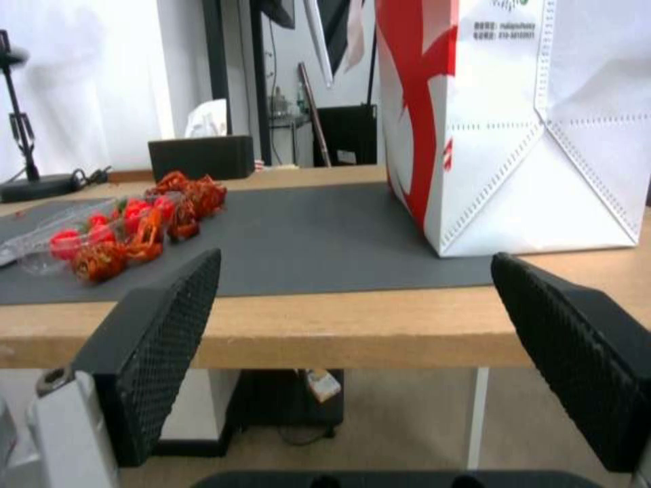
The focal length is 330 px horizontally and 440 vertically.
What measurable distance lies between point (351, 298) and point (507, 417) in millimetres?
1282

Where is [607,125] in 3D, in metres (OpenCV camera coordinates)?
(0.256, -0.082, 0.295)

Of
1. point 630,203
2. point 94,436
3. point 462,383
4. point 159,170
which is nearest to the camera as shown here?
point 94,436

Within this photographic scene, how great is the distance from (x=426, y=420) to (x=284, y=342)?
4.057ft

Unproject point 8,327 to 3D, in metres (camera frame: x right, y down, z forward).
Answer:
(-0.258, 0.050, 0.264)

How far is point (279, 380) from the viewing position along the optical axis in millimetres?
1434

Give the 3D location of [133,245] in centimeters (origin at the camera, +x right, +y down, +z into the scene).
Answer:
(-21.0, 0.0, 35.6)

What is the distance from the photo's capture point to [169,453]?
1.197 metres

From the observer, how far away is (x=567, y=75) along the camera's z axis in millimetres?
290

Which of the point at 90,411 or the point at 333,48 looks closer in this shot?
the point at 90,411

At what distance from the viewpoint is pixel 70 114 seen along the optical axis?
0.893m

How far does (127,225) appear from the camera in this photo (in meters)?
0.386

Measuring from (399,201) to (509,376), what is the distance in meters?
1.240

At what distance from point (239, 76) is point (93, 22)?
48.0 centimetres

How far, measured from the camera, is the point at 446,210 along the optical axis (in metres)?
0.311

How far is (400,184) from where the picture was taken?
16.47 inches

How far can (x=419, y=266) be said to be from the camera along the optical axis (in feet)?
1.018

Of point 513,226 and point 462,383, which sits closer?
point 513,226

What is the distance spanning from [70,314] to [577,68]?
18.57 inches

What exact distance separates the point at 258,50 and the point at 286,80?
1.559 meters

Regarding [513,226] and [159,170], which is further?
[159,170]

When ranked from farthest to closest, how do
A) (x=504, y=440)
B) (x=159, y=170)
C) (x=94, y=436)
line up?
(x=504, y=440) > (x=159, y=170) > (x=94, y=436)

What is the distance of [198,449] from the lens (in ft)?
3.917
